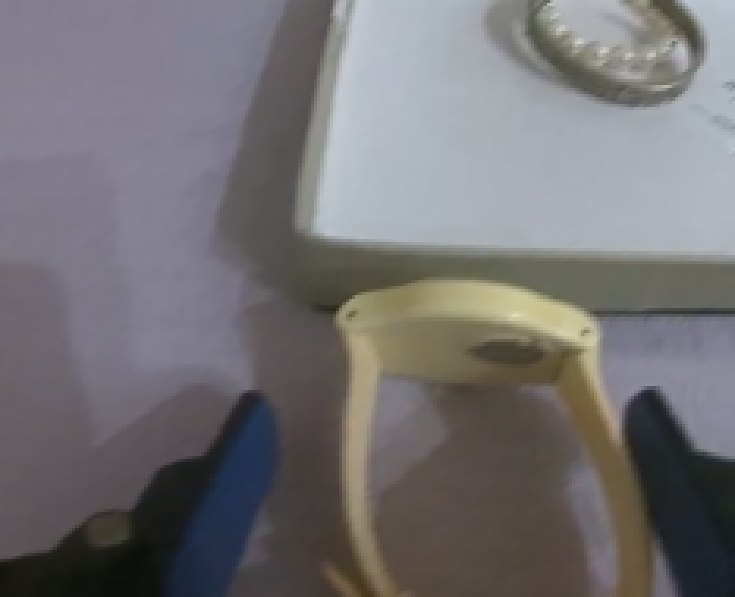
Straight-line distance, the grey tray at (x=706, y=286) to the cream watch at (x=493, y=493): 0.07 metres.
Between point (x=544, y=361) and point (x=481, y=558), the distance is 0.04 metres.
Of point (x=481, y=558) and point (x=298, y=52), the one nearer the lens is point (x=481, y=558).
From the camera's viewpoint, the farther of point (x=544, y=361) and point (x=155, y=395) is point (x=155, y=395).
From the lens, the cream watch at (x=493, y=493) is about 0.12 metres away.
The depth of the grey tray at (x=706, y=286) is 0.13 metres.
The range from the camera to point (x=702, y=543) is 0.07 metres.
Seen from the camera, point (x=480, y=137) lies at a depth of 0.18 metres.
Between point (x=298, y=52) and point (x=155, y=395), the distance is 0.14 metres.
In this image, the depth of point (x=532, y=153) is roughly 0.18 metres.
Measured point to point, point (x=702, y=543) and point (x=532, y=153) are 0.13 metres apart.
